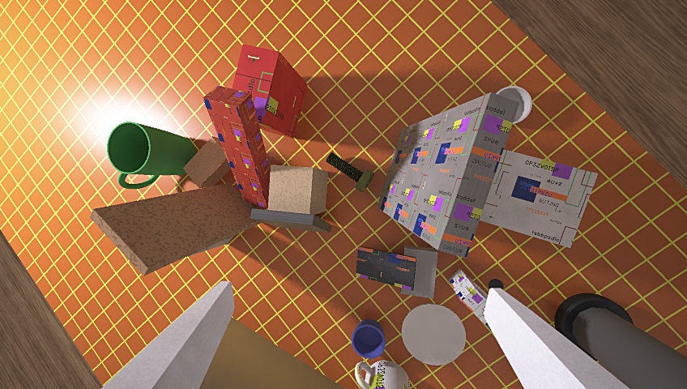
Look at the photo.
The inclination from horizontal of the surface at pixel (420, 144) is 72 deg.
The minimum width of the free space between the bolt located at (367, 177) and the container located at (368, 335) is 21.2 cm.
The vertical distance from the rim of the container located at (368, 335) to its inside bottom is 2.6 cm.
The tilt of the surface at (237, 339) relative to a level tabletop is 90 deg.
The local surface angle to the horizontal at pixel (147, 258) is 77 deg.
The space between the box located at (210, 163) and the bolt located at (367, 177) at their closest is 16.8 cm.
